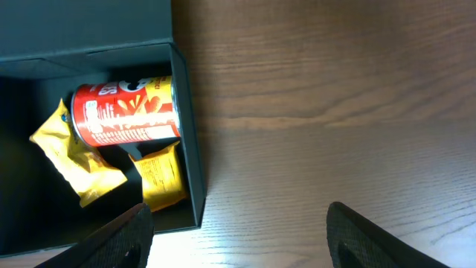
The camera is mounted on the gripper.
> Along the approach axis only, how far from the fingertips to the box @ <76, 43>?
15.9cm.
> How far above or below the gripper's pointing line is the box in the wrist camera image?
Move 5.4cm up.
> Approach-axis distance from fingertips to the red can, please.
The red can is 14.7cm ahead.
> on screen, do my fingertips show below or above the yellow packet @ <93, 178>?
In the photo, the fingertips are below the yellow packet @ <93, 178>.
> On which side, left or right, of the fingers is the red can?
My answer: left.
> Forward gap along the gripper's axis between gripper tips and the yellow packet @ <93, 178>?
That'd be 14.8cm.
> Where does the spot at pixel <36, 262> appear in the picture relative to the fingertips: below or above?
In the picture, the spot at pixel <36, 262> is below the fingertips.
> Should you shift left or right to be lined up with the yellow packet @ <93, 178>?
I'm going with left.
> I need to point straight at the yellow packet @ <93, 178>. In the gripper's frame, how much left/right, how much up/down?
Move the gripper 15.9cm left and 8.6cm down.
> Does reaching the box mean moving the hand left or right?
Pretty sure it's left.
